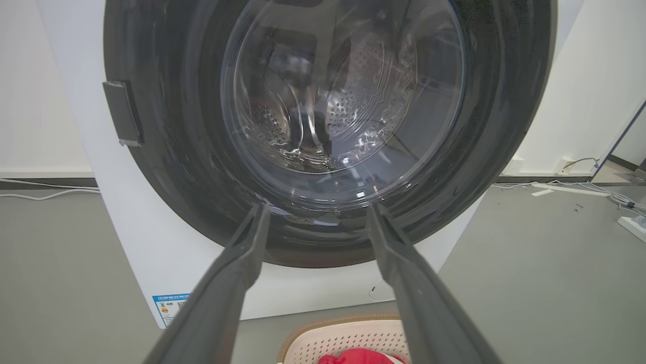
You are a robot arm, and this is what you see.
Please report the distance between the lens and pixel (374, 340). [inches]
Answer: 17 in
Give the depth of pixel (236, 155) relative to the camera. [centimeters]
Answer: 31 cm
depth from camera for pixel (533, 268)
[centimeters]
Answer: 73 cm
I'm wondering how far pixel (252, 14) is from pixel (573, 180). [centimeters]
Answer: 166 cm
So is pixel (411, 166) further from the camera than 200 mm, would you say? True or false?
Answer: True
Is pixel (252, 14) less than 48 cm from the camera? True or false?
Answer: True
